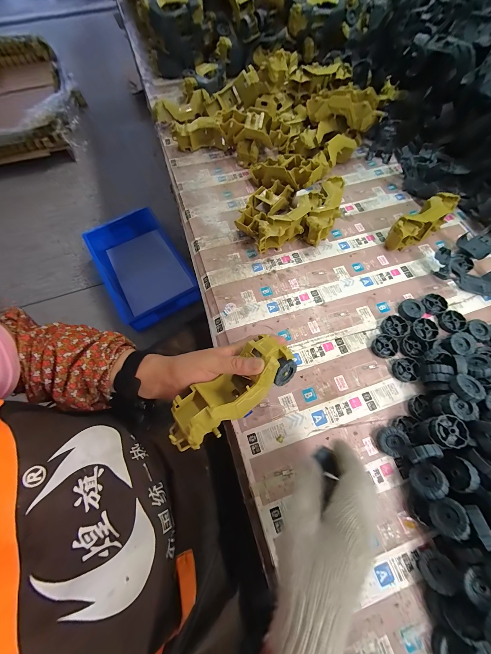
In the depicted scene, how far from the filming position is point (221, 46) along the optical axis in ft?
2.424

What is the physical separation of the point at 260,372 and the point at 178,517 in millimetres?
253

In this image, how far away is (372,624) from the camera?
0.279 m

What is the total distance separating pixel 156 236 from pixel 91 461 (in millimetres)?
1479

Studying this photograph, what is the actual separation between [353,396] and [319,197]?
39.3cm

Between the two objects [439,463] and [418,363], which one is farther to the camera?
[418,363]

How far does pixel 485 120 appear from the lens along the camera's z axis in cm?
47.1

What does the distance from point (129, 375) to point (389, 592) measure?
1.370ft

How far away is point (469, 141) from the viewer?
1.654 ft

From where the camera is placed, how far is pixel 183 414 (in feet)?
0.910

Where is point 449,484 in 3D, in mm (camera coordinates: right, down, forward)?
(256, 196, 296)

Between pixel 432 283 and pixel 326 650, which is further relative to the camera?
pixel 432 283

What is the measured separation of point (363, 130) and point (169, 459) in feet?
2.648

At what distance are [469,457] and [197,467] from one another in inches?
14.55

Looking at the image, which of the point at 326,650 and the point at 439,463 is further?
the point at 439,463

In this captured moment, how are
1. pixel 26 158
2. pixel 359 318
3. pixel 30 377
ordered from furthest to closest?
pixel 26 158 > pixel 359 318 > pixel 30 377

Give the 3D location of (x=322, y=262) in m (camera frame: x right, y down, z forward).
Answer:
(0.155, -0.131, 0.477)

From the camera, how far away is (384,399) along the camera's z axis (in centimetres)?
37.3

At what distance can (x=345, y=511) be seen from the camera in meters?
0.215

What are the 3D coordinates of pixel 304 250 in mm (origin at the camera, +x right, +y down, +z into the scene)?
(123, -160, 493)

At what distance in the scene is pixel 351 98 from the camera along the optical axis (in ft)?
1.802

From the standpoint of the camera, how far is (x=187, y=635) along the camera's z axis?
328 mm

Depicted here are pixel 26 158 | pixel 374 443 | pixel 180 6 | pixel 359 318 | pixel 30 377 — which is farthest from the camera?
pixel 26 158
